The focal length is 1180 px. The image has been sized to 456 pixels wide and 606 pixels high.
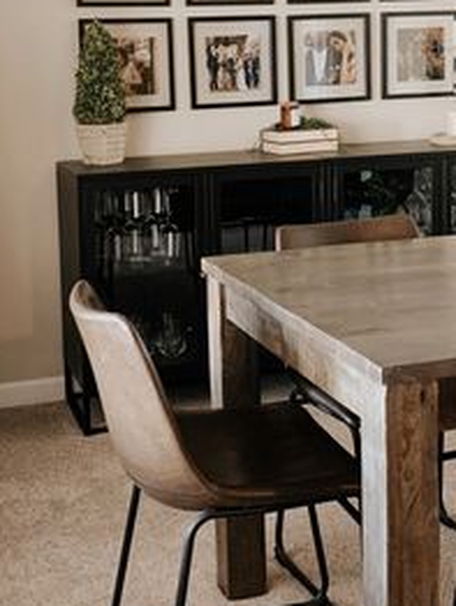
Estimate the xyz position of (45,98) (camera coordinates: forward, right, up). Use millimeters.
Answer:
(4267, -668, 748)

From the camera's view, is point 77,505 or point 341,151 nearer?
point 77,505

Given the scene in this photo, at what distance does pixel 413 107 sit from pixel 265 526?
2.20 meters

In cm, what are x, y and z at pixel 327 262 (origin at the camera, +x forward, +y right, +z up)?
(278, 24, 10)

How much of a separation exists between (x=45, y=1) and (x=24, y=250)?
92 cm

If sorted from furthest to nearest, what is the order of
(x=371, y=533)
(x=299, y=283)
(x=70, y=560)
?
1. (x=70, y=560)
2. (x=299, y=283)
3. (x=371, y=533)

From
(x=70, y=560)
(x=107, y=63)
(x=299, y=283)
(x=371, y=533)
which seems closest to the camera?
(x=371, y=533)

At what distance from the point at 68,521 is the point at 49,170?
145 cm

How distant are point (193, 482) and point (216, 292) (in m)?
0.70

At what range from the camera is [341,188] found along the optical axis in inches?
169

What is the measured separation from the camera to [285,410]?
269cm

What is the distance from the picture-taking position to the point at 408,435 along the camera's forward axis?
1915mm

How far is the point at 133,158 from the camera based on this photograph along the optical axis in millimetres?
4360

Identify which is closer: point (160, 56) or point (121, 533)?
point (121, 533)

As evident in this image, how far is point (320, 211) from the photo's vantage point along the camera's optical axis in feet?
14.0

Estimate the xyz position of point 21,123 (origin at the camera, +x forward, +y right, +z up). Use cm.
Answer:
(426, -75, 65)

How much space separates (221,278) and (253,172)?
5.14 feet

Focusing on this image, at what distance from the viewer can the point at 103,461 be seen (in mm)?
3876

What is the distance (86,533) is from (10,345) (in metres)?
1.28

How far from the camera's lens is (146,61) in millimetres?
4337

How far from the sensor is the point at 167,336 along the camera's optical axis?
166 inches

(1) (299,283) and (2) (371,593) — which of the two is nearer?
(2) (371,593)

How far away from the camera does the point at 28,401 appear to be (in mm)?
4505
